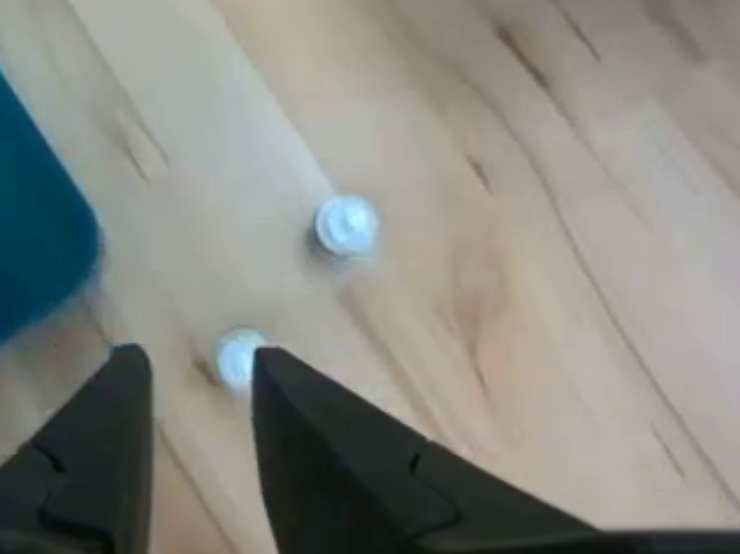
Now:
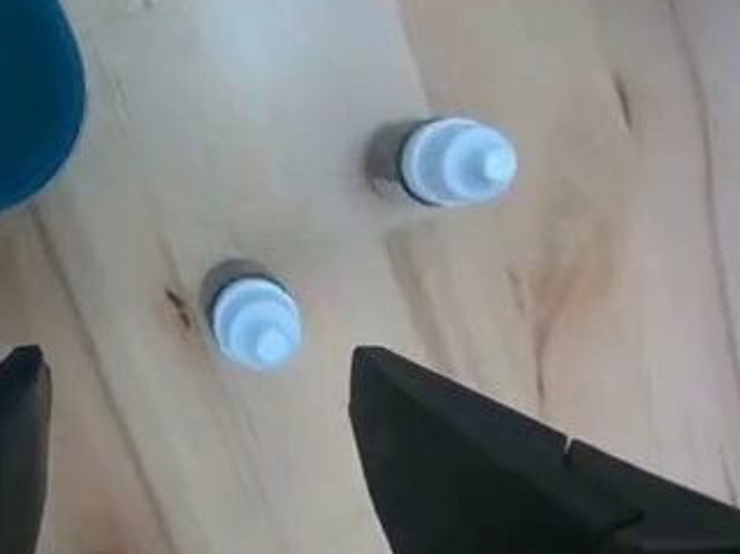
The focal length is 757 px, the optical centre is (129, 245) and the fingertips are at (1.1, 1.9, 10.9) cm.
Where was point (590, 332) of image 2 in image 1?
[505, 336]
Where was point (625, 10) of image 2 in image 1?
[456, 111]
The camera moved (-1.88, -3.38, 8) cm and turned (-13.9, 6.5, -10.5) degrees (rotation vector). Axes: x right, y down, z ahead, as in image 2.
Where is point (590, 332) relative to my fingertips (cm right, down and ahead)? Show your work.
Match in image 1: (505, 336)
Lens distortion: small
Without the rotation = (505, 336) rotated by (13.9, -6.5, 10.5) degrees = (396, 208)
Shift in x = 396 - 590 = -194 px
Pixels from centre = 396 - 129 = 267 px
Depth = (focal length · move right - pixels from centre · move ahead) / shift = (757 · (-1.88) - 267 · 8) / (-194) = (-1423.16 - 2136) / (-194) = -3559.16 / (-194) = 18.3 cm
Right of the camera = (x - centre x) · depth / focal length = (590 - 129) · 18.3 / 757 = 11.1 cm
Down from the camera = (y - centre y) · depth / focal length = (332 - 245) · 18.3 / 757 = 2.1 cm
Offset = (right, down, depth) - fingertips = (11.1, 2.1, 18.3) - (1.1, 1.9, 10.9) = (10.0, 0.2, 7.4) cm
Would closing now pinch that exact spot? no
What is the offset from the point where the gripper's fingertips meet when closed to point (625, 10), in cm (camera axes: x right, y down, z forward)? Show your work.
Match in image 1: (456, 111)
Lens distortion: small
Without the rotation = (456, 111) rotated by (13.9, -6.5, 10.5) degrees = (412, -22)
Shift in x = 412 - 625 = -213 px
Pixels from centre = 412 - 129 = 283 px
Depth = (focal length · move right - pixels from centre · move ahead) / shift = (757 · (-1.88) - 283 · 8) / (-213) = (-1423.16 - 2264) / (-213) = -3687.16 / (-213) = 17.3 cm
Right of the camera ≈ 11.5 cm
Down from the camera ≈ -5.5 cm
Offset = (right, down, depth) - fingertips = (11.5, -5.5, 17.3) - (1.1, 1.9, 10.9) = (10.4, -7.4, 6.4) cm
Would closing now pinch that exact spot? no
